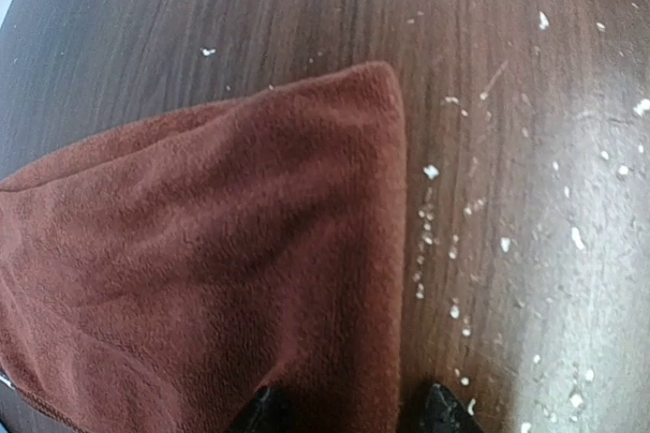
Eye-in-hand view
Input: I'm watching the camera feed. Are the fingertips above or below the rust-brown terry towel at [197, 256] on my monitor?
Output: below
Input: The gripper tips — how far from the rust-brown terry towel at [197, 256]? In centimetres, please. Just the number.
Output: 6.9
